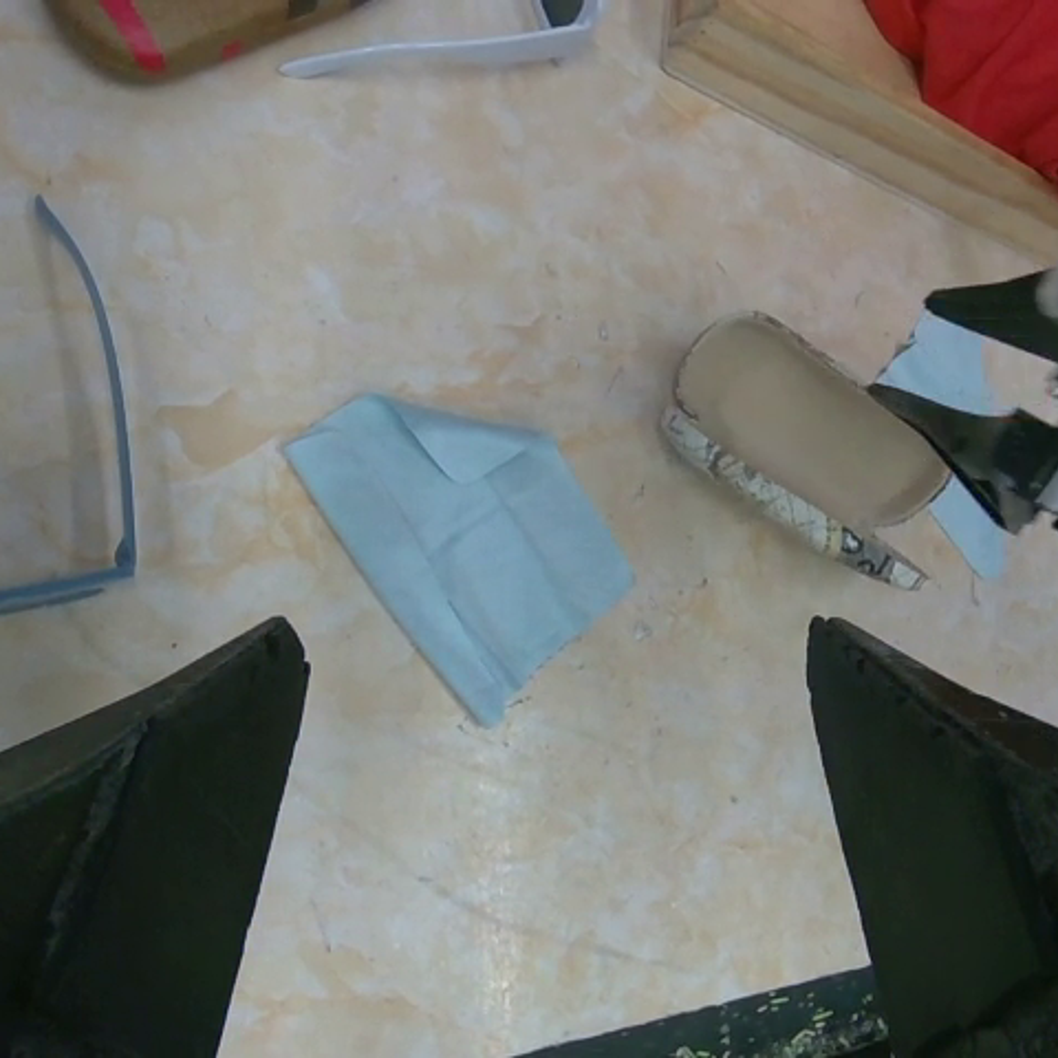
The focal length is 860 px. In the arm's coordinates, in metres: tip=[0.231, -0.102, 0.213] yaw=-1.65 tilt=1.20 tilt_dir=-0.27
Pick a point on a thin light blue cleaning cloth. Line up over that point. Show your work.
Thin light blue cleaning cloth: at (463, 519)
Going straight down, the gripper lands at: (327, 714)
Offset right in the image ≈ 0.051 m
Offset up in the image ≈ 0.082 m
Image right, in the arm's axes = (cos(yaw), sin(yaw)) = (cos(-1.65), sin(-1.65)) = (-0.079, -0.997)
Image up, in the arm's axes = (-sin(yaw), cos(yaw)) = (0.997, -0.079)
Move = offset right × image right + offset up × image up = 0.051 × (-0.079, -0.997) + 0.082 × (0.997, -0.079) = (0.078, -0.057) m
New position = tip + move = (0.231, -0.102) + (0.078, -0.057) = (0.309, -0.159) m
Length of the move = √(0.078² + (-0.057)²) = 0.097 m
Already lined up (within 0.02 m)? 0.097 ≥ 0.02, so no
